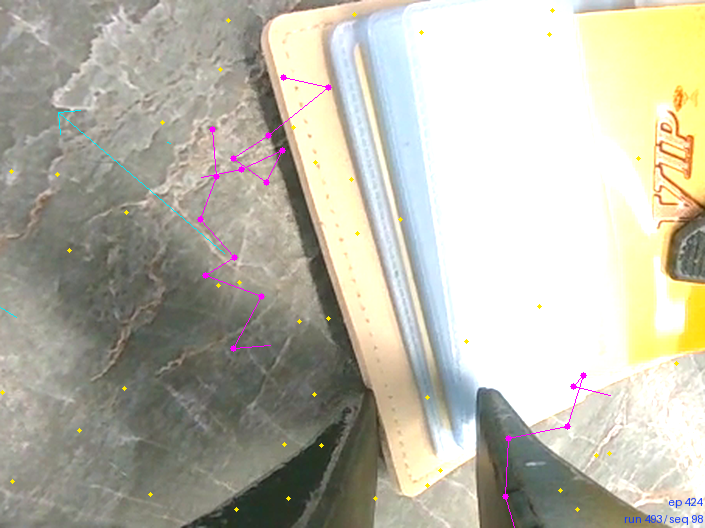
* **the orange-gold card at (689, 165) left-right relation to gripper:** Right
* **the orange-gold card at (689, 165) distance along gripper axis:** 0.050 m
